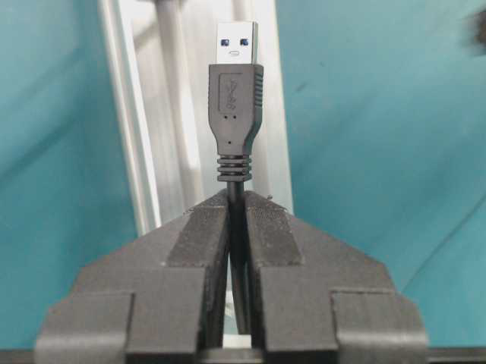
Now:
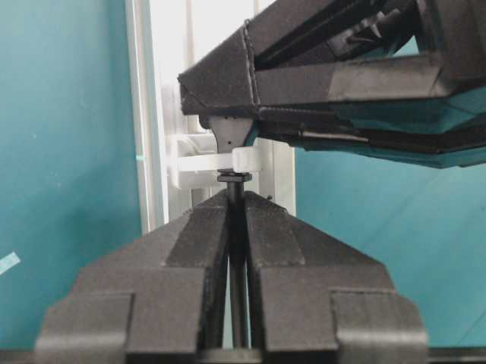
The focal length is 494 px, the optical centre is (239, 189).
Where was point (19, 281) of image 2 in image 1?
out of view
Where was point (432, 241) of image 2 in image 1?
[435, 102]
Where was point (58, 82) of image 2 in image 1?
out of view
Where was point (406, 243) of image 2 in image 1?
[407, 103]
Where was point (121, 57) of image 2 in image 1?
out of view
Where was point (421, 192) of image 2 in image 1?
[422, 47]
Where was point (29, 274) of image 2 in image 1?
out of view
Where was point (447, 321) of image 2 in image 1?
[455, 192]
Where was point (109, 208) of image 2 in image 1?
[71, 41]
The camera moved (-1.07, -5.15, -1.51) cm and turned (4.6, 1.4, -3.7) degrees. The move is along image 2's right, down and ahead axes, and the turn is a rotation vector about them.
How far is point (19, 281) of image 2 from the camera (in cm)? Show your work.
In image 1: out of view, so can't triangulate
Depth ~ 18.3 cm
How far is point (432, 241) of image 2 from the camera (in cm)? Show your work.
In image 1: (435, 102)
Lens distortion: small
Without the rotation = (435, 102) rotated by (-4.6, -1.4, 3.7) degrees = (423, 155)
Shift in y = 155 - 241 = -86 px
Pixels from centre = 155 - 189 = -34 px
Depth = (focal length * move down - pixels from centre * move ahead) / shift = (494 * (-5.15) - (-34) * (-1.51)) / (-86) = (-2544.1 - 51.34) / (-86) = -2595.44 / (-86) = 30.2 cm
